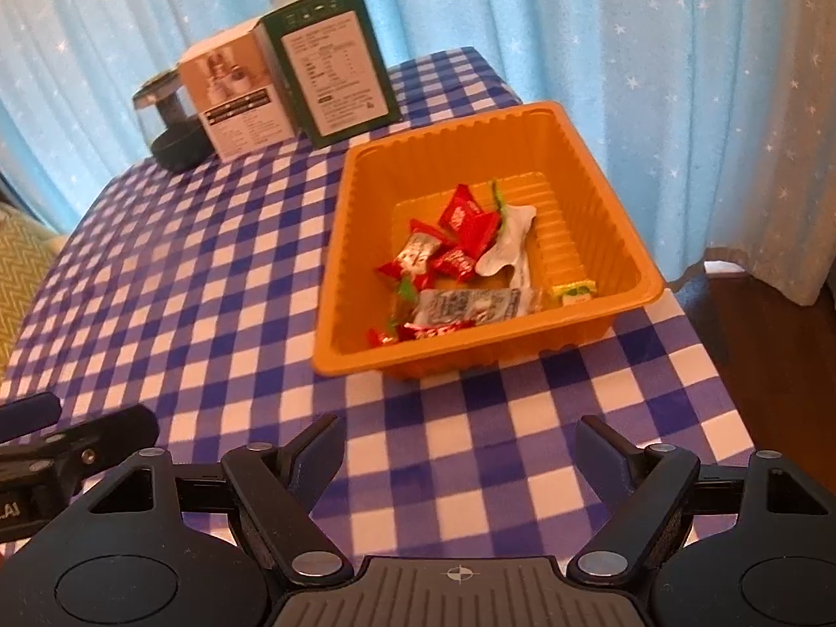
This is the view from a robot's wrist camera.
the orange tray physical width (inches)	8
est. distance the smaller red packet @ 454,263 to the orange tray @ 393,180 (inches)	6
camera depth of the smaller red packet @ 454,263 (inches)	15
